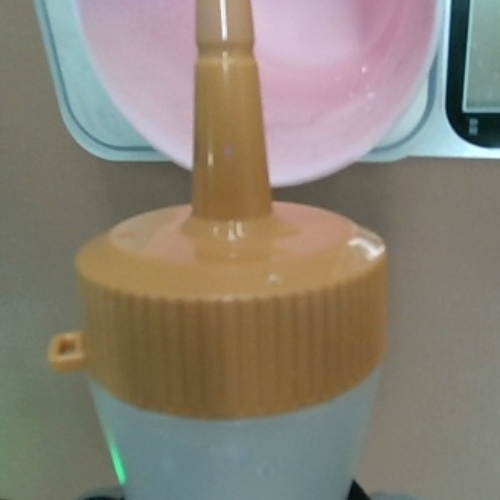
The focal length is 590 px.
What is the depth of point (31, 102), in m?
0.28
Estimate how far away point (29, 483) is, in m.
0.42
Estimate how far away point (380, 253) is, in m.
0.27
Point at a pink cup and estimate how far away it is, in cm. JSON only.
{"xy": [308, 32], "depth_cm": 19.5}
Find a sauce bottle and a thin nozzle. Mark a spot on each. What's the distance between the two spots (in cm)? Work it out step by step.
Sauce bottle: pixel (235, 482), depth ≈ 9.0 cm
Thin nozzle: pixel (226, 96), depth ≈ 9.2 cm
Difference across the image ≈ 6.0 cm
Depth difference = 9.2 - 9.0 = 0.2 cm
Total distance = sqrt(difference across the image^2 + depth difference^2) = sqrt(6.0^2 + 0.2^2) = 6.0 cm
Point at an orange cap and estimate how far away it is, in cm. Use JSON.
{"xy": [232, 316], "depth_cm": 7.8}
